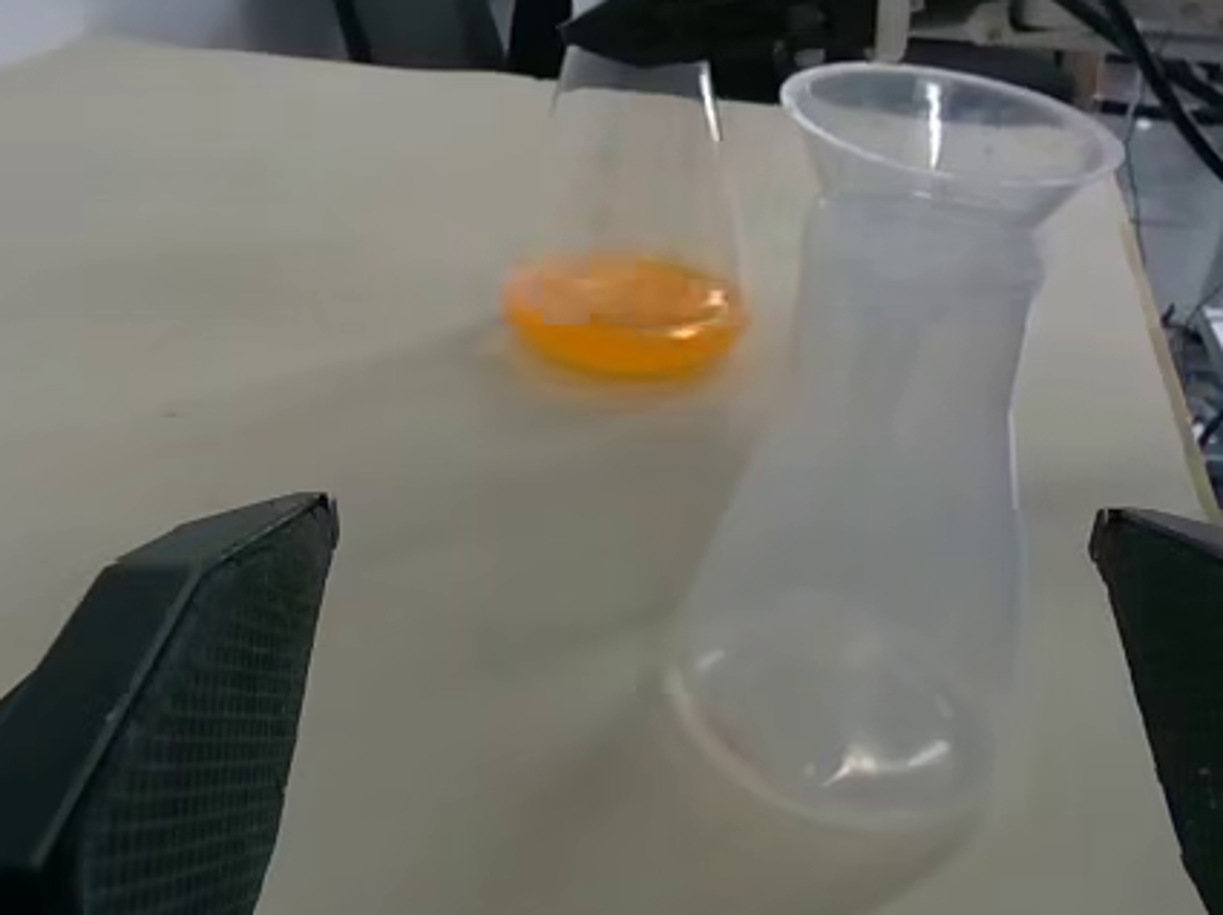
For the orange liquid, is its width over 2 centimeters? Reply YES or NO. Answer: YES
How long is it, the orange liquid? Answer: around 8.8 centimeters
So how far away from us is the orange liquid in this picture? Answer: around 40.4 centimeters
